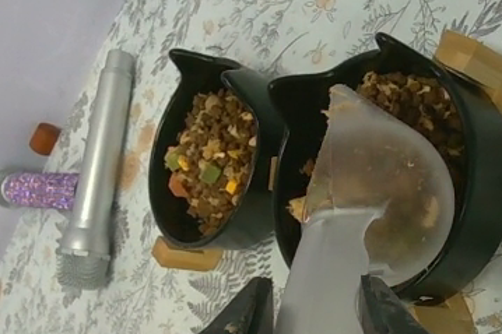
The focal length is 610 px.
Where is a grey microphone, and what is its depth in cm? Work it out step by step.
Location: (84, 246)
Endpoints: (79, 287), (118, 50)
Span in the image = √((118 − 79)² + (287 − 50)²) = 240 px
Real span ≈ 23.4 cm
Depth = focal length × real span / span in the image = 610 × 23.4 / 240 = 59.5 cm
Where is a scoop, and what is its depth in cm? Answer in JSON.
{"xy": [376, 211], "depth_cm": 18.3}
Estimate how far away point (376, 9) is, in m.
0.38
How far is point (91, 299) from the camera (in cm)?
59.9
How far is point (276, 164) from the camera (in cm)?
34.0
